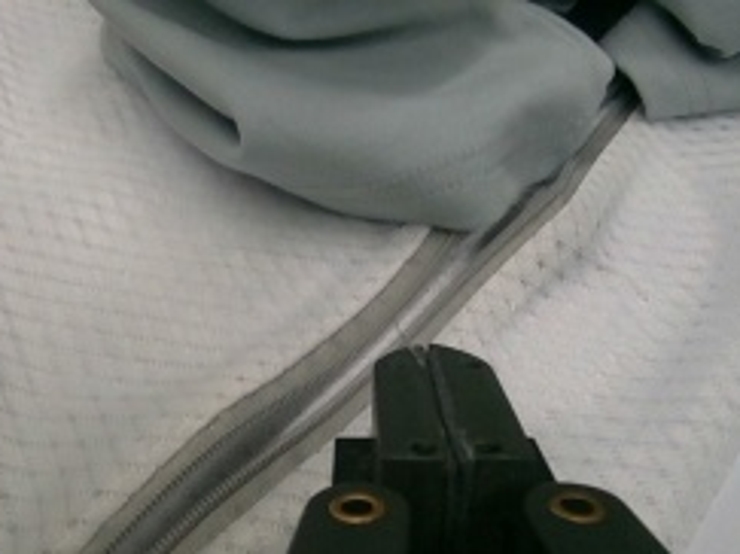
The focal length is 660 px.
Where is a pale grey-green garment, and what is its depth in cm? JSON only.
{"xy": [406, 120], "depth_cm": 16.2}
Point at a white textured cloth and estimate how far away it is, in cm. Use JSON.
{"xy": [31, 287], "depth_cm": 15.5}
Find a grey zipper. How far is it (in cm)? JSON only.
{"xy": [263, 433], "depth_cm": 13.7}
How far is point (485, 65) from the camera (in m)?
0.169
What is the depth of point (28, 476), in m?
0.130
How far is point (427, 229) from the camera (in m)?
0.169
